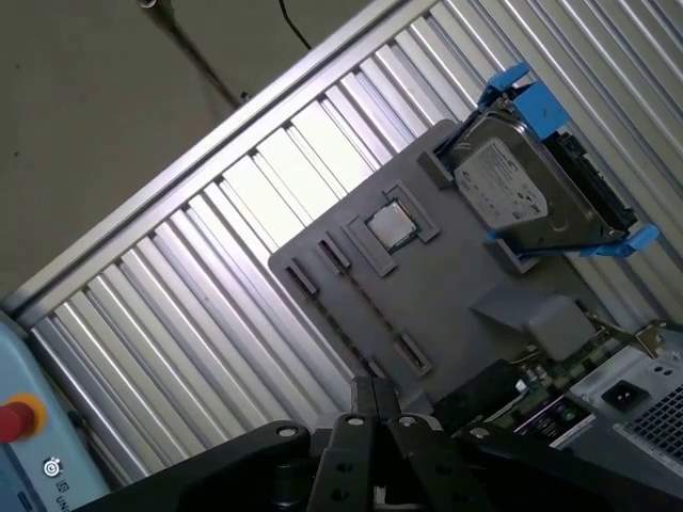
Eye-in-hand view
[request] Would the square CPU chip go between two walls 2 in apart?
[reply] Yep.
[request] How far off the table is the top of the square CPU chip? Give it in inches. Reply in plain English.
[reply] Its top is 0.6 in up.
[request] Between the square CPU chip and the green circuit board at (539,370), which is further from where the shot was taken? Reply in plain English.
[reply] It would be the square CPU chip.
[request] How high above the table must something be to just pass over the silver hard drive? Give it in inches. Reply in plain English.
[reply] It reaches 6.0 in.
